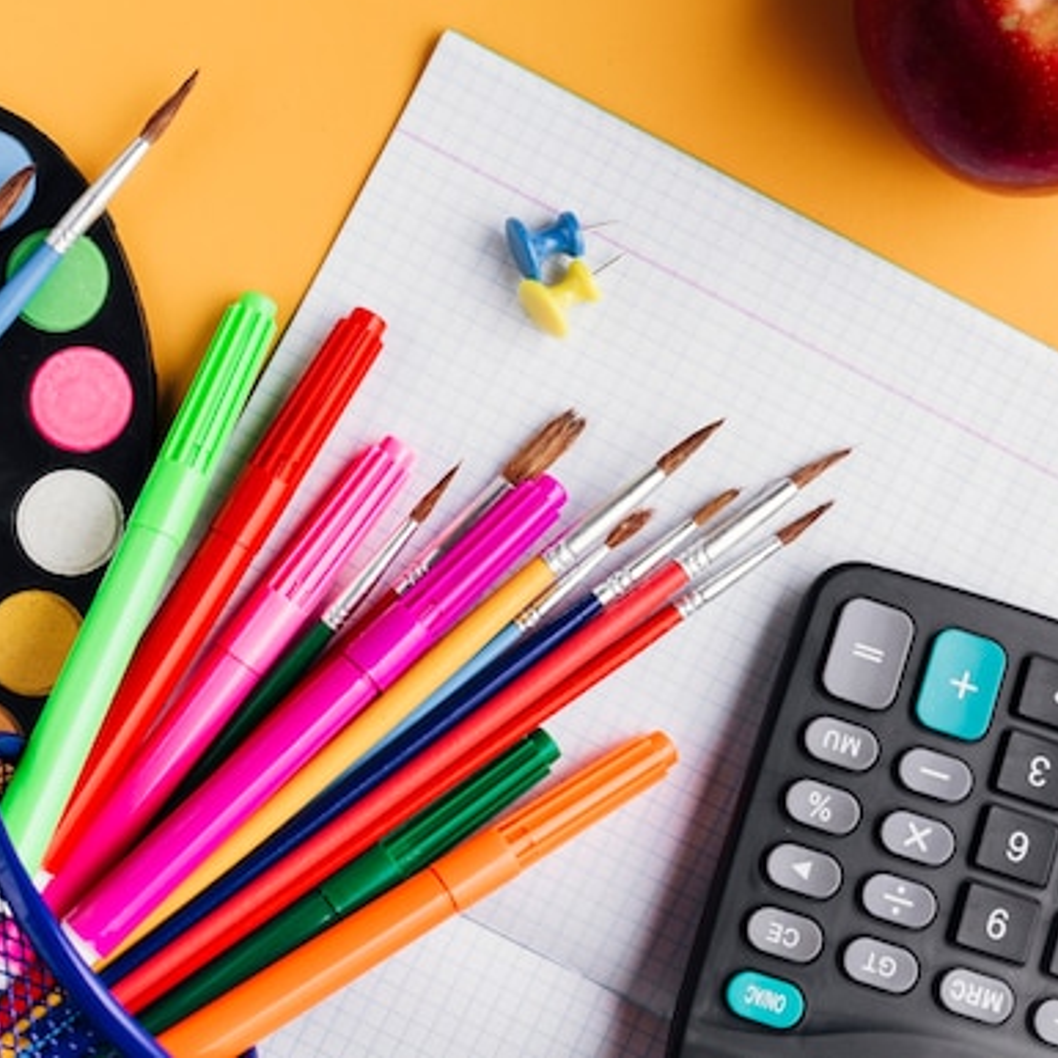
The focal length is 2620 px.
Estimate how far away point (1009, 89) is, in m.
0.529
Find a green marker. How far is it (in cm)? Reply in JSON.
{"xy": [133, 578], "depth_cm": 52.5}
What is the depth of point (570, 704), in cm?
56.0
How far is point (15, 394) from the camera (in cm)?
55.1
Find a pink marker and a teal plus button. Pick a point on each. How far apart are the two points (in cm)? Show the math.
Pink marker: pixel (314, 718), depth: about 53.4 cm
Teal plus button: pixel (960, 685), depth: about 55.7 cm
Offset in the image plane: about 13.4 cm
Depth offset = 55.7 - 53.4 = 2.3 cm
Distance = sqrt(offset in the image plane^2 + depth offset^2) = sqrt(13.4^2 + 2.3^2) = 13.6 cm
